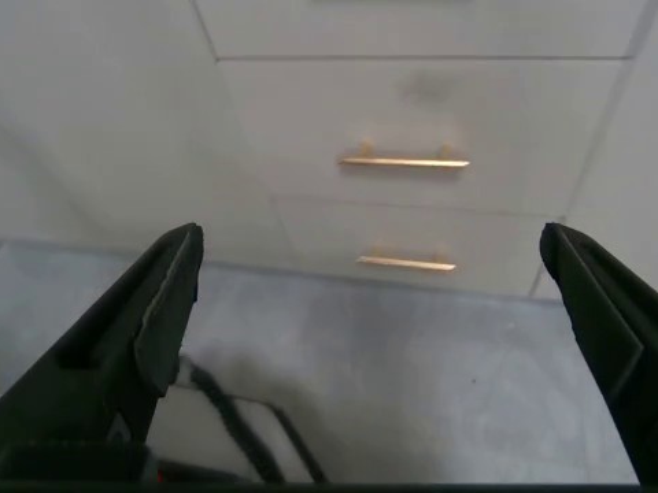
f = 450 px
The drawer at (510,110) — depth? 47.8 centimetres
